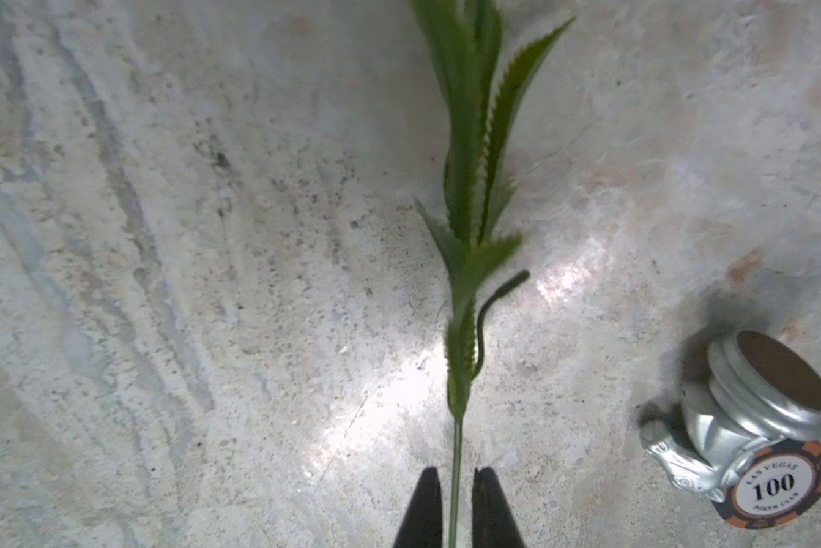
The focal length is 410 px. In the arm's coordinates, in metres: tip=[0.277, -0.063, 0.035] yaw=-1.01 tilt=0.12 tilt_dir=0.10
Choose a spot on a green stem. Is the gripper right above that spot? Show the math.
Green stem: pixel (454, 487)
Going straight down, the gripper lands at: (448, 400)
Error right in the image ≈ 0.002 m
Error up in the image ≈ -0.034 m
Image right, in the arm's axes = (cos(yaw), sin(yaw)) = (cos(-1.01), sin(-1.01)) = (0.532, -0.847)
Image up, in the arm's axes = (-sin(yaw), cos(yaw)) = (0.847, 0.532)
Move = error right × image right + error up × image up = 0.002 × (0.532, -0.847) + (-0.034) × (0.847, 0.532) = (-0.028, -0.020) m
New position = tip + move = (0.277, -0.063) + (-0.028, -0.020) = (0.249, -0.083) m
Length of the move = √((-0.028)² + (-0.020)²) = 0.034 m
Lined up (within 0.02 m)? 0.034 ≥ 0.02, so no
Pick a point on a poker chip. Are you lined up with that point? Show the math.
Poker chip: pixel (785, 482)
Going straight down, the gripper lands at: (448, 400)
Error right in the image ≈ 0.117 m
Error up in the image ≈ -0.036 m
Image right, in the arm's axes = (cos(yaw), sin(yaw)) = (cos(-1.01), sin(-1.01)) = (0.532, -0.847)
Image up, in the arm's axes = (-sin(yaw), cos(yaw)) = (0.847, 0.532)
Move = error right × image right + error up × image up = 0.117 × (0.532, -0.847) + (-0.036) × (0.847, 0.532) = (0.032, -0.118) m
New position = tip + move = (0.277, -0.063) + (0.032, -0.118) = (0.309, -0.181) m
Length of the move = √(0.032² + (-0.118)²) = 0.122 m
Lined up (within 0.02 m)? 0.122 ≥ 0.02, so no
